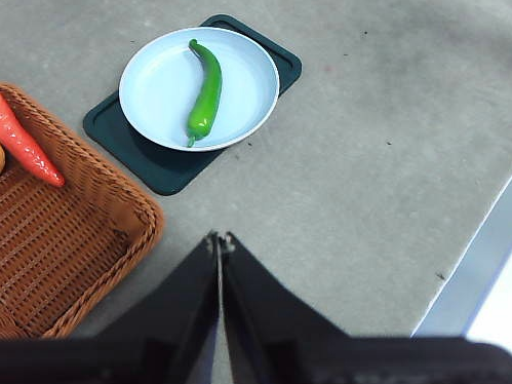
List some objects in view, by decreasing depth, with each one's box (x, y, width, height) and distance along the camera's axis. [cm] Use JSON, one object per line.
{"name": "light blue plate", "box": [119, 27, 160, 125], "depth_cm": 61.3}
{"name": "green chili pepper", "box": [187, 39, 36, 108], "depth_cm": 55.4}
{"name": "dark green tray", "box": [83, 14, 219, 181], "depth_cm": 54.2}

